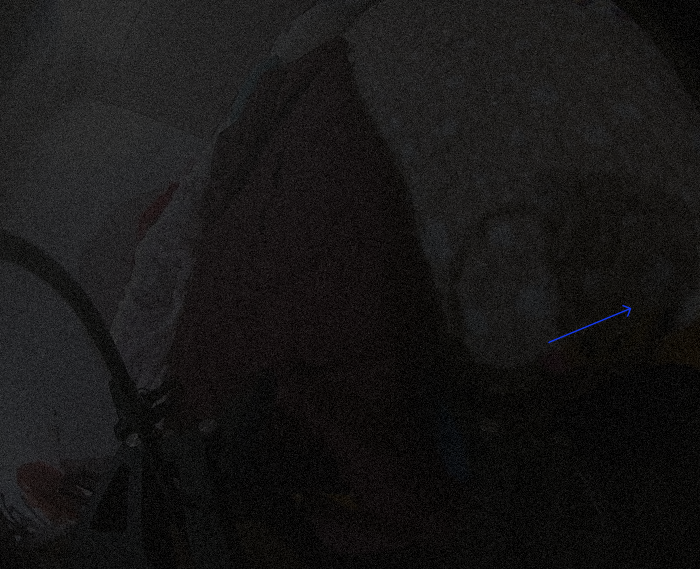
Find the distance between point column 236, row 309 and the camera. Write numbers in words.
Two hundred three millimetres.

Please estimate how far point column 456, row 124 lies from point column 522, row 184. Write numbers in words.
Forty-nine millimetres.

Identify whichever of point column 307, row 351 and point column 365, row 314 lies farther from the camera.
Point column 307, row 351.

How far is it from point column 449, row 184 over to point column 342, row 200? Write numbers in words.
Fifty millimetres.

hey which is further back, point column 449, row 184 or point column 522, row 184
Point column 449, row 184.

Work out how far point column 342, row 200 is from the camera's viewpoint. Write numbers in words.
One hundred twenty millimetres.

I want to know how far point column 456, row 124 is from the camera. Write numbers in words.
Ninety-eight millimetres.

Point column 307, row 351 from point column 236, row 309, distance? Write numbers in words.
One hundred seven millimetres.

